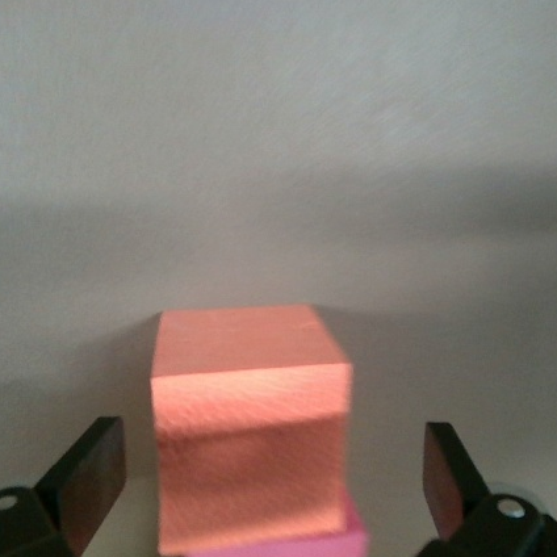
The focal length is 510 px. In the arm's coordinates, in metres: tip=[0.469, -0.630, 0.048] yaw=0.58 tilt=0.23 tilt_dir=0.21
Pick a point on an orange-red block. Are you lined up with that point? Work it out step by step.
Orange-red block: pixel (252, 439)
Spot straight below the gripper: (275, 447)
Gap right in the picture ~ -0.009 m
Gap up in the picture ~ 0.014 m
Picture right, in the arm's axes = (cos(yaw), sin(yaw)) = (cos(0.58), sin(0.58)) = (0.836, 0.548)
Picture up, in the arm's axes = (-sin(yaw), cos(yaw)) = (-0.548, 0.836)
Move = gap right * picture right + gap up * picture up = -0.009 * (0.836, 0.548) + 0.014 * (-0.548, 0.836) = (-0.015, 0.007) m
Target = tip + move = (0.469, -0.630) + (-0.015, 0.007) = (0.454, -0.623) m
Distance to move = sqrt((-0.015)**2 + 0.007**2) = 0.017 m
Lined up (within 0.02 m)? 0.017 < 0.02, so yes
